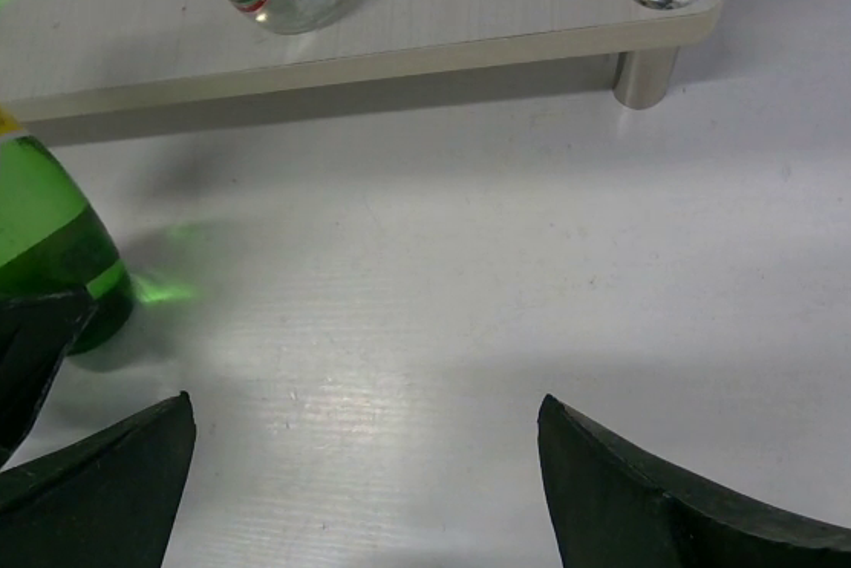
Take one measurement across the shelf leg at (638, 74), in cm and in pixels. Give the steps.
True size ≈ 2.4 cm
Opposite edges: (617, 70), (669, 81)
Apparent size = sqrt((669 - 617)^2 + (81 - 70)^2) = 53 px
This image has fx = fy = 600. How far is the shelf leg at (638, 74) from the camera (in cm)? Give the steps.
Depth = focal length * true size / apparent size = 600 * 2.4 / 53 = 27.2 cm
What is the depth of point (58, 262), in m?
0.251
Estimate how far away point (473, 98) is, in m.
0.309
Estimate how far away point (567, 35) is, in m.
0.238
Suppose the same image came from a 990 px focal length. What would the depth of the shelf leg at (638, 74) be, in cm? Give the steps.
Depth = focal length * true size / apparent size = 990 * 2.4 / 53 = 44.8 cm
